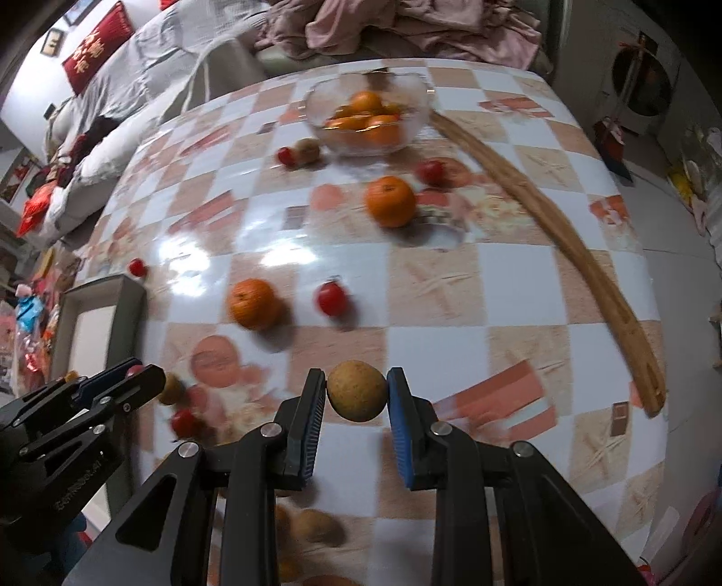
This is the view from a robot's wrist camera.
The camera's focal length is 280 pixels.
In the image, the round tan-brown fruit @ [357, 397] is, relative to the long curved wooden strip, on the left.
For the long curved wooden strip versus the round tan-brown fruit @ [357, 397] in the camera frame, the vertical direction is up.
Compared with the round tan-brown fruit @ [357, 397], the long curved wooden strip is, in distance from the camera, farther.
